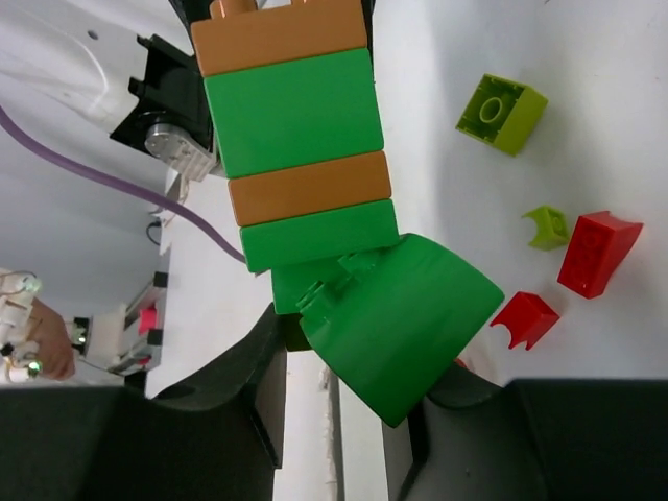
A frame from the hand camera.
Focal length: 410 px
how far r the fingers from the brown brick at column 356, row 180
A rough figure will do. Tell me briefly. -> 8 cm, roughly.
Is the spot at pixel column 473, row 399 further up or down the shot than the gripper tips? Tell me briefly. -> The spot at pixel column 473, row 399 is further down in the shot.
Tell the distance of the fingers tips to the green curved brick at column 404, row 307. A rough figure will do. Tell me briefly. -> I'd put it at 8 cm.
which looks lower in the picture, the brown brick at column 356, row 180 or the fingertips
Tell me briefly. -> The fingertips are lower in the picture.
